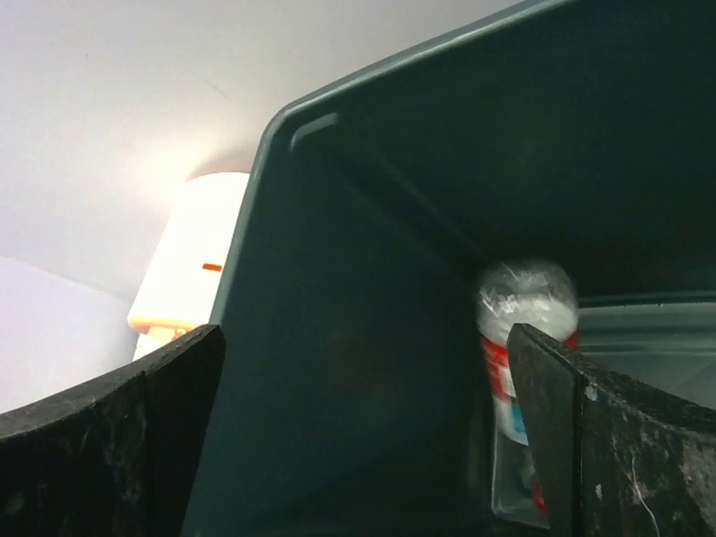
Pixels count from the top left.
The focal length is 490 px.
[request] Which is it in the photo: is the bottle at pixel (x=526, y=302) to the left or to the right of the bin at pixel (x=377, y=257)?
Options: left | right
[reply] right
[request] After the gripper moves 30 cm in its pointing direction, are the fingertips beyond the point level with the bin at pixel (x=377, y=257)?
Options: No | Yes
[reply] Yes
